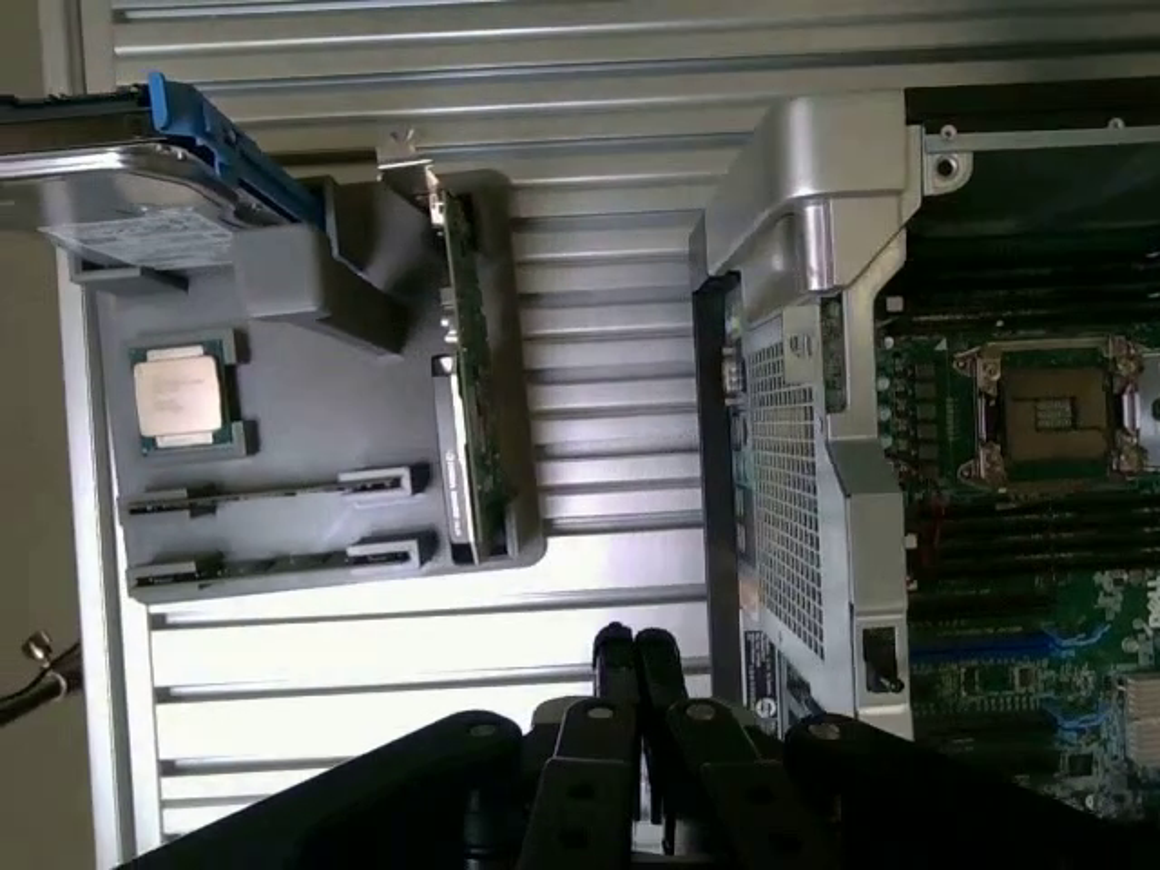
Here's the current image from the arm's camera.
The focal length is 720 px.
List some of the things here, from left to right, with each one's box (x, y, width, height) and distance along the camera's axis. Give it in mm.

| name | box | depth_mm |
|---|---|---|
| hard drive | [0, 72, 326, 200] | 229 |
| gray plastic tray | [91, 174, 453, 428] | 364 |
| CPU processor | [129, 332, 123, 125] | 350 |
| green expansion card | [433, 192, 78, 370] | 297 |
| open computer chassis | [691, 80, 469, 739] | 358 |
| green expansion card | [875, 266, 285, 553] | 359 |

